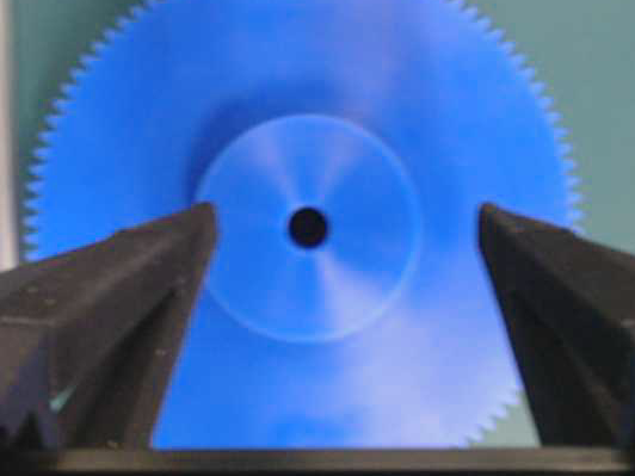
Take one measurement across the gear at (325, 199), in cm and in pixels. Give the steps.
Actual size: about 14.9 cm
Edges: (27, 202), (574, 198)
Size in pixels = sqrt((574 - 27)^2 + (202 - 198)^2) = 547 px
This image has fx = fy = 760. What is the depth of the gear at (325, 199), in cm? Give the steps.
Depth = focal length * actual size / size in pixels = 760 * 14.9 / 547 = 20.7 cm
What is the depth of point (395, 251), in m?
0.204
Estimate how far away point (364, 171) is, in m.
0.205
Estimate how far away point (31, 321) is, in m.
0.086
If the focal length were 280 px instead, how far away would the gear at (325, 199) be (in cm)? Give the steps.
Depth = focal length * actual size / size in pixels = 280 * 14.9 / 547 = 7.6 cm
